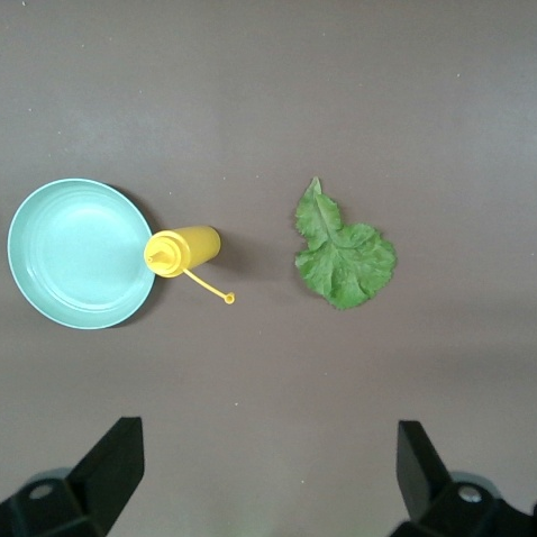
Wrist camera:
For the longest reach from an image edge to the yellow squeeze bottle located at 173,252, should the arm enter from the right or left edge?
=> right
If I tell the robot to shift its gripper rightward in the camera frame, will that help it reach the leaf?
=> yes
If my eyes are on the yellow squeeze bottle located at 173,252 and I'm where the camera is, should I glance left or right to spot the leaf?
=> right
